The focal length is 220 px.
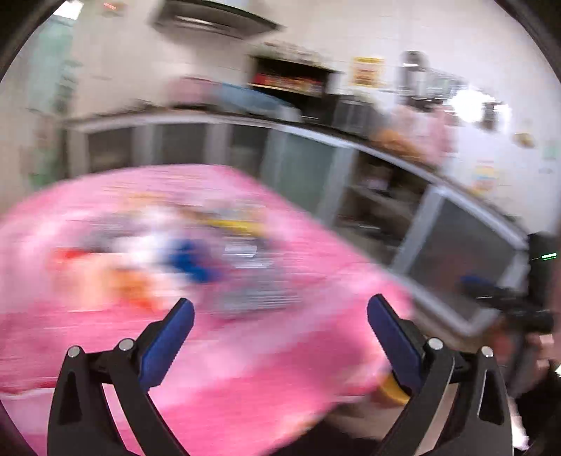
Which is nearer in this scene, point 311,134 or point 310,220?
point 310,220

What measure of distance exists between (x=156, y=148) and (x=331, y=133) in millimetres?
1027

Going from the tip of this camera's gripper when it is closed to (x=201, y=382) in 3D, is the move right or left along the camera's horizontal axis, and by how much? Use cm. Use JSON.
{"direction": "left", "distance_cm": 6.5}

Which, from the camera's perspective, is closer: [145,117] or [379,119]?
[145,117]

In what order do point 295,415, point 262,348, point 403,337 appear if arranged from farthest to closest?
1. point 262,348
2. point 295,415
3. point 403,337

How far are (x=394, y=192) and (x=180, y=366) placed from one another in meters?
1.479

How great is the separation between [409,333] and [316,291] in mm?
215

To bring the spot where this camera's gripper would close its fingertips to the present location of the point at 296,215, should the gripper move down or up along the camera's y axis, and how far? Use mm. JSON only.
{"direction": "up", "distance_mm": 88}

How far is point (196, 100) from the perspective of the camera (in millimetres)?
1204

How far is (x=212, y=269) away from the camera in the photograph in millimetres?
266

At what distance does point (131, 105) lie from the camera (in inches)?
43.32

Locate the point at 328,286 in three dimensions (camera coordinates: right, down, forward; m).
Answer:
(0.069, 0.068, 0.297)

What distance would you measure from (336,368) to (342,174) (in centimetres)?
113.7

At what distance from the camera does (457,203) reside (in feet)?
2.374

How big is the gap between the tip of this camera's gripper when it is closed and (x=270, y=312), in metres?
0.114

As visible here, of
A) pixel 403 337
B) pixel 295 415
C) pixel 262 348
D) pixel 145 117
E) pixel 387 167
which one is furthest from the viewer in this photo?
pixel 387 167

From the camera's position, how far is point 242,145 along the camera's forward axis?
4.641ft

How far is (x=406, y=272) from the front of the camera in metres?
1.003

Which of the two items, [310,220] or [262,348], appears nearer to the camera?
[262,348]

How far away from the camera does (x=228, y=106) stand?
130.9 cm

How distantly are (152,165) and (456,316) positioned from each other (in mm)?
1889

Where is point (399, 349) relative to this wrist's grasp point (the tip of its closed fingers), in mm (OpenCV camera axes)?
(49, 11, -61)

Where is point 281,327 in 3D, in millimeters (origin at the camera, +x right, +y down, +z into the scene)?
(1, 95, 218)

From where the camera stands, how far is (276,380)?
6.46 inches

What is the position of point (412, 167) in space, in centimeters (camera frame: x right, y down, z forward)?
(62.9, -33.5, 85.0)

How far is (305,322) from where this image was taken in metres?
0.230

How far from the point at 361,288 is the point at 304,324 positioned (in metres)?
0.130
